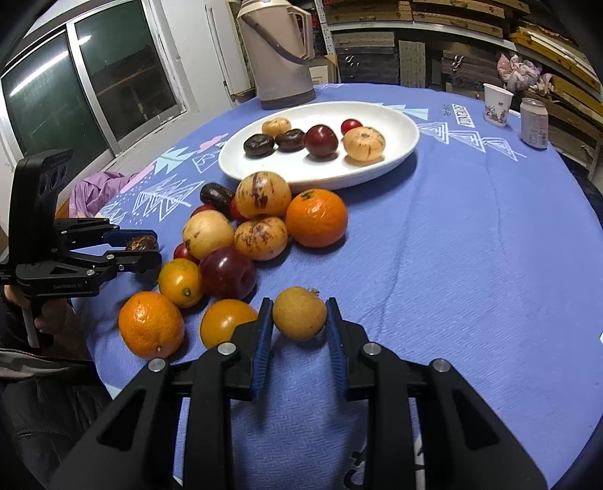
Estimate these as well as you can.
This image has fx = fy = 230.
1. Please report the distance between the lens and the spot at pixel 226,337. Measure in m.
0.113 meters
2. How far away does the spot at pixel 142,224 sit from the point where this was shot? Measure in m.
0.273 meters
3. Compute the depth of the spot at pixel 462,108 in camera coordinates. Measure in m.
0.367 meters
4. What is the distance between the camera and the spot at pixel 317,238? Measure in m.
0.162 meters
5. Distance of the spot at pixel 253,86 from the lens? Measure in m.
1.443 meters
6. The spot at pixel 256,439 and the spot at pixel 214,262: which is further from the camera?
the spot at pixel 214,262
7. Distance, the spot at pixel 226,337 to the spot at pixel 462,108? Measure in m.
0.624 meters
